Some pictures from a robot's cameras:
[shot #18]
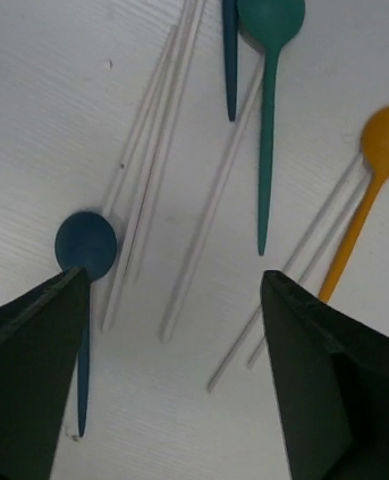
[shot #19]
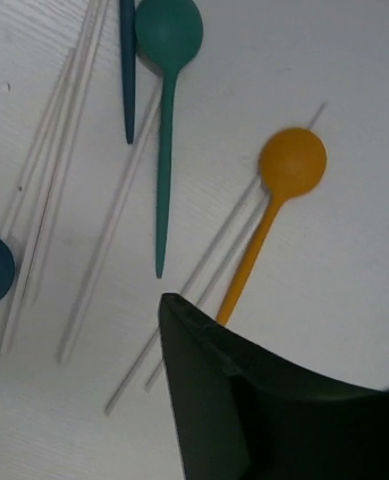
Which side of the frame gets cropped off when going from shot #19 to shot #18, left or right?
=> right
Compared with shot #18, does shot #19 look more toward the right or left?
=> right
